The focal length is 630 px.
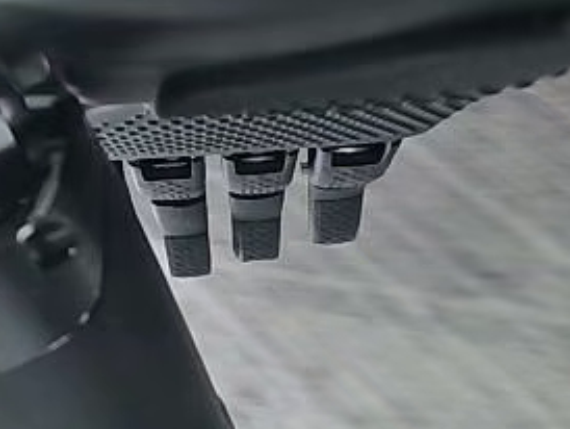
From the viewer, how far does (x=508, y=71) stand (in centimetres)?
7.2

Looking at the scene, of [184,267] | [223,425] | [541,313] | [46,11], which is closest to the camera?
[46,11]

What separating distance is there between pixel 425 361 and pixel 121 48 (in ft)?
2.35

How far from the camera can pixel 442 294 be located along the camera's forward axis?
2.323 ft

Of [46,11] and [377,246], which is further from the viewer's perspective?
[377,246]

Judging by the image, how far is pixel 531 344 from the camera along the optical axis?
66.0cm

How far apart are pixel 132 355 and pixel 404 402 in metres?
0.74

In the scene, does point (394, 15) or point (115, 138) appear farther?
point (115, 138)

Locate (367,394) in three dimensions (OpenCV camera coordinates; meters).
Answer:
(0.106, 0.231, 0.805)

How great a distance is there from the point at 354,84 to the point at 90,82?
1.13 inches

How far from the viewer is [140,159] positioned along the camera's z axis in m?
0.11

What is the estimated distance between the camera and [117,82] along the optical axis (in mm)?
70

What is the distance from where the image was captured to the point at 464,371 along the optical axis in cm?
70.7

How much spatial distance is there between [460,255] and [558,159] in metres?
0.12

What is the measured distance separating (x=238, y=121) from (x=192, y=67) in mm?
28

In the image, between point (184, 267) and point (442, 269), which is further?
point (442, 269)

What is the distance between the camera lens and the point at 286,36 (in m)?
0.07

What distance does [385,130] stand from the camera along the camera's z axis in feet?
0.32

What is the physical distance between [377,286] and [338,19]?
2.317ft

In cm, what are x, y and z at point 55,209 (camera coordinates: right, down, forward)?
(-2.4, -0.1, 6.5)

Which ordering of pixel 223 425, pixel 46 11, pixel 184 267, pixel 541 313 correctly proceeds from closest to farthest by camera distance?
pixel 46 11
pixel 223 425
pixel 184 267
pixel 541 313

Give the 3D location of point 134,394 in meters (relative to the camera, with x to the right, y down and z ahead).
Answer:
(-0.018, 0.022, 0.072)

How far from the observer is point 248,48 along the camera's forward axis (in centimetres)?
6.7
